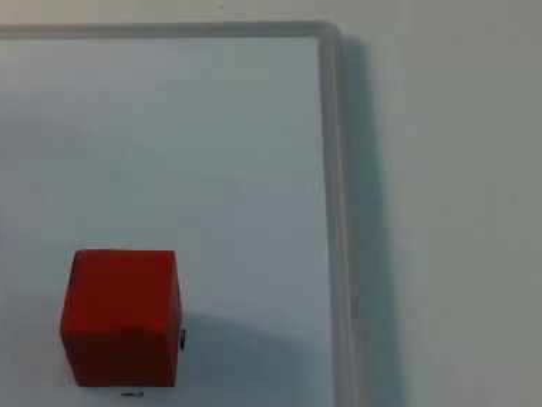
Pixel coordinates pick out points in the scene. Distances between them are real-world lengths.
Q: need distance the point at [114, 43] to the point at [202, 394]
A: About 30.1 centimeters.
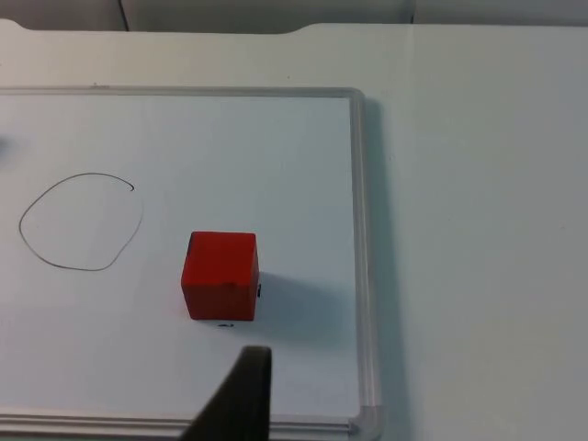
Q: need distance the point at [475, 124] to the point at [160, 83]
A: About 35.8 centimeters.
